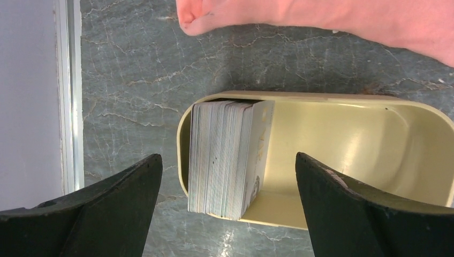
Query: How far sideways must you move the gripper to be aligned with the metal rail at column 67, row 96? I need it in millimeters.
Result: The left-right offset of the metal rail at column 67, row 96 with respect to the end effector is 189 mm to the left.
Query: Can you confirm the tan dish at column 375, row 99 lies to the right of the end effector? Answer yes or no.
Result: yes
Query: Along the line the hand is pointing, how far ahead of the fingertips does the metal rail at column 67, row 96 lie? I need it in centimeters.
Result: The forward distance from the fingertips along the gripper's axis to the metal rail at column 67, row 96 is 12.1 cm.
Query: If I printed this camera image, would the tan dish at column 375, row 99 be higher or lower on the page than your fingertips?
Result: In the camera image, the tan dish at column 375, row 99 appears higher than the fingertips.
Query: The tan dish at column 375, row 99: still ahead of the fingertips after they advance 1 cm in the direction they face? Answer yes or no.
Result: yes
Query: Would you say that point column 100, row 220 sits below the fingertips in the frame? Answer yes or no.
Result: Yes.
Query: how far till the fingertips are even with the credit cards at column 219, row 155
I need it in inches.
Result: In the pointing direction, the distance still to close between the jaws and the credit cards at column 219, row 155 is 0.3 in.
